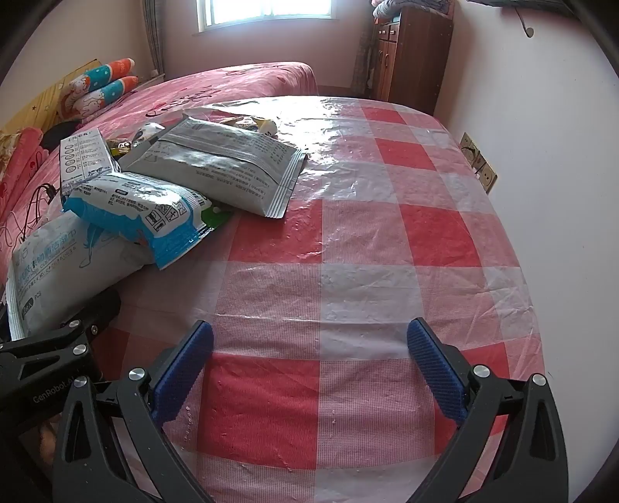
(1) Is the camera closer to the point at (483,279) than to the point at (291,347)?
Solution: No
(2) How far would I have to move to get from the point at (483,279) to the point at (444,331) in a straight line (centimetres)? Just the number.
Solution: 5.4
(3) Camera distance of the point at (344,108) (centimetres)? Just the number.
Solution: 29.0
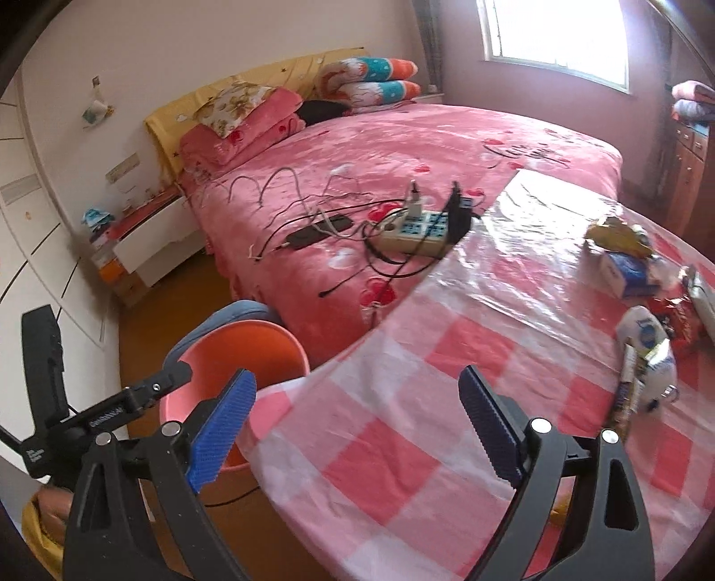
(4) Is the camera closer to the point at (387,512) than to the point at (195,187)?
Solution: Yes
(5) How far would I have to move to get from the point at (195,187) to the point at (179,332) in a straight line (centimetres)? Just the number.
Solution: 76.1
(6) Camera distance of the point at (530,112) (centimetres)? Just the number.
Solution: 173.4
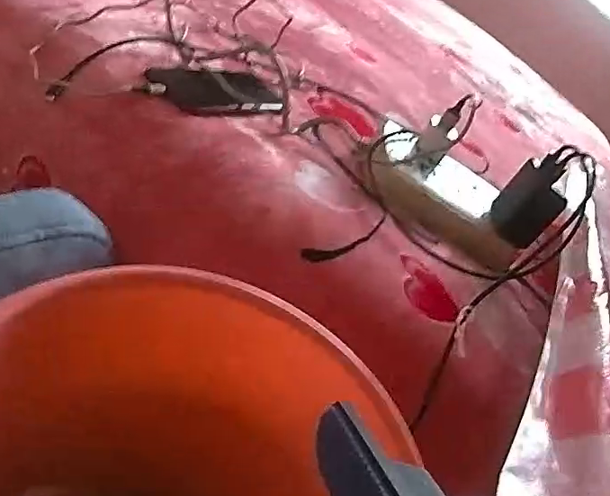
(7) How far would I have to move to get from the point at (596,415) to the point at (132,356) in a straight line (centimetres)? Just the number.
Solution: 22.6
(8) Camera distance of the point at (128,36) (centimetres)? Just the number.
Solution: 46.0
